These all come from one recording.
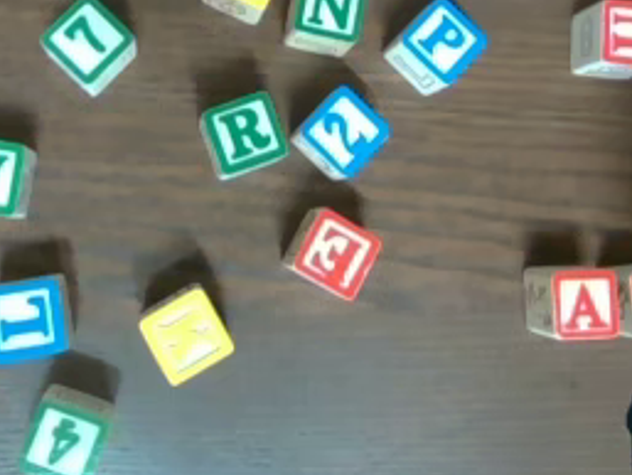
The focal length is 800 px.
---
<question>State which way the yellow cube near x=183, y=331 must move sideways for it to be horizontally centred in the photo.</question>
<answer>right</answer>
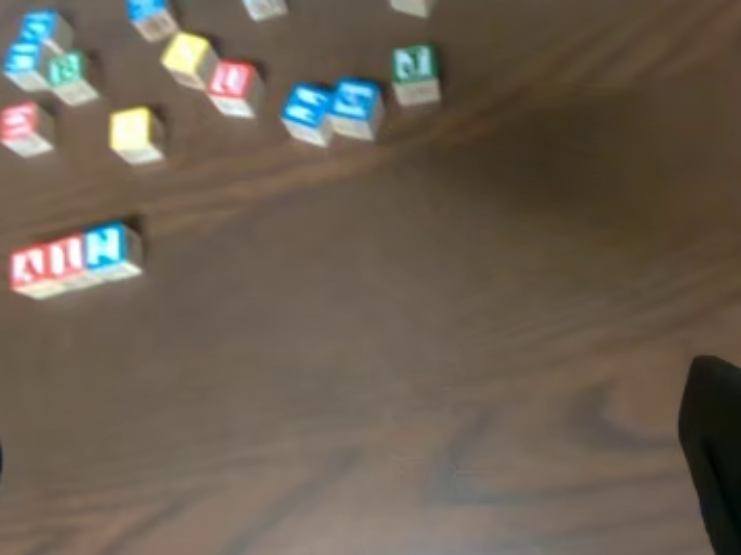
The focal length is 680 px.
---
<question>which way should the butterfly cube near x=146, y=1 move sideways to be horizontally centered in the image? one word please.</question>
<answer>right</answer>
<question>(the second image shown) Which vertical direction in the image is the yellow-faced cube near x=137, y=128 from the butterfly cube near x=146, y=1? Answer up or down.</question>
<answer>down</answer>
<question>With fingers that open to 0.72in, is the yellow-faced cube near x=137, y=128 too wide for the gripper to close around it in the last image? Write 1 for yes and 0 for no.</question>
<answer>1</answer>
